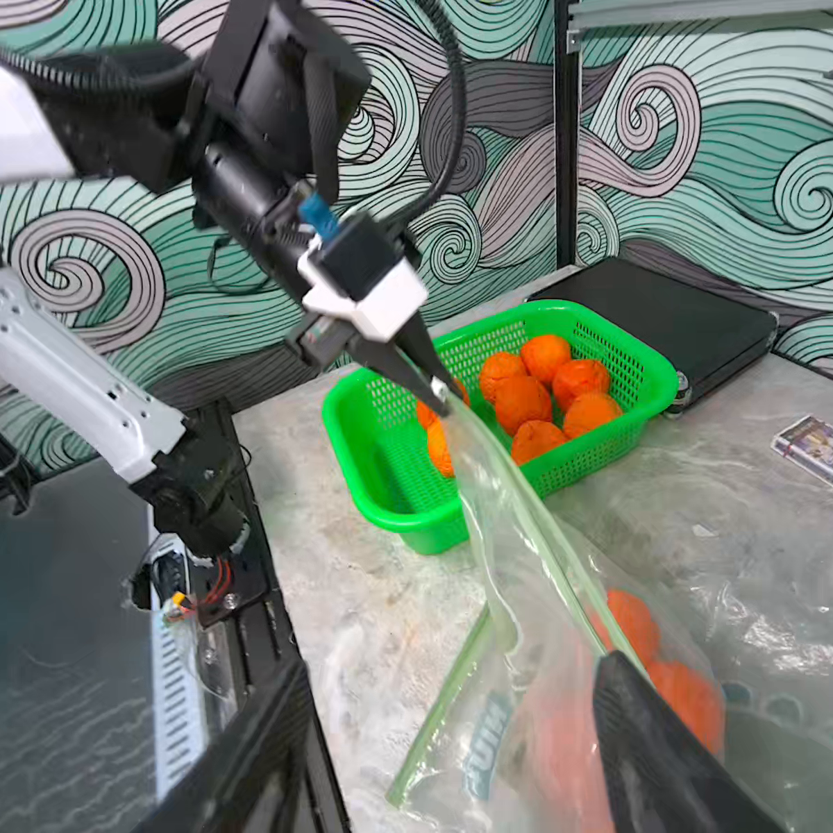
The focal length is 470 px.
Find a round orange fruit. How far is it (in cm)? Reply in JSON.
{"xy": [584, 377], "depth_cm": 57.3}
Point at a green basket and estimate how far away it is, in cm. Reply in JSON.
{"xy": [389, 484], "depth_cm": 57.1}
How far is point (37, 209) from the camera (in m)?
0.550
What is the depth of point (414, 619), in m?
0.451
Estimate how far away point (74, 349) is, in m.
0.400
